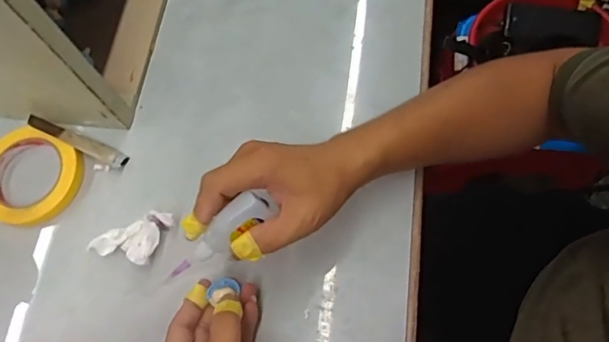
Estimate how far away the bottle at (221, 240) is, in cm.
37.2
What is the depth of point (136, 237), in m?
0.47
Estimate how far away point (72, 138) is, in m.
0.52
